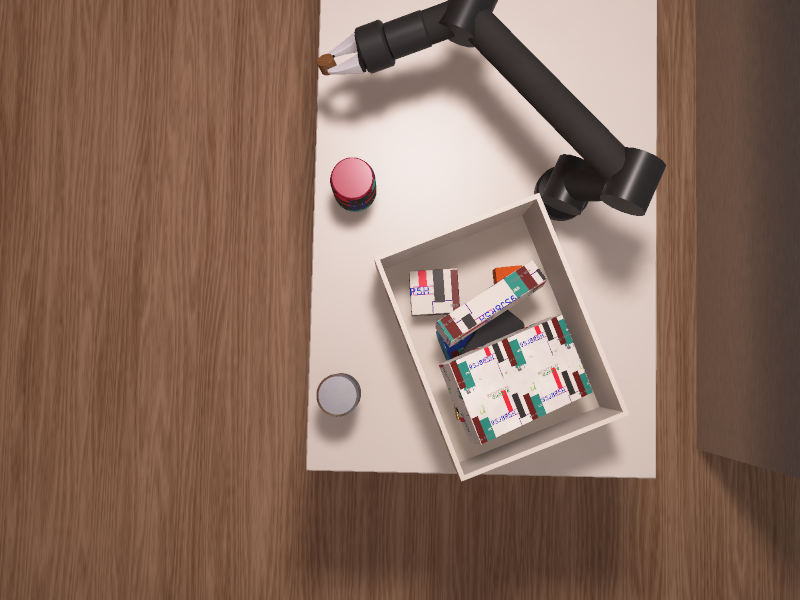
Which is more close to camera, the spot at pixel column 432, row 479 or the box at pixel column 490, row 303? Pretty sure it's the box at pixel column 490, row 303.
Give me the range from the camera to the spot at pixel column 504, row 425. Estimated at 1.46 metres.
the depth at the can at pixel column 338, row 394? Somewhere near 1.50 metres.
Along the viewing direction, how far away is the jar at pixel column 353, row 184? The depth is 1.52 metres.
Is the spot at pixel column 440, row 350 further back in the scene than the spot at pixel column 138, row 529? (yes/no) no
